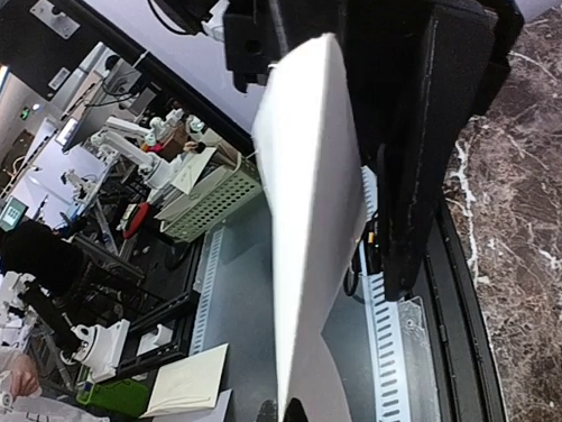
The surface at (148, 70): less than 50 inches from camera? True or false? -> true
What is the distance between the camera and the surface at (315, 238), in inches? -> 3.4
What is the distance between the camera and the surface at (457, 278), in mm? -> 372
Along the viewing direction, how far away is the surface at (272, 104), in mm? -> 92
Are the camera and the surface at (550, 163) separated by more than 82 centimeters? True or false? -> false
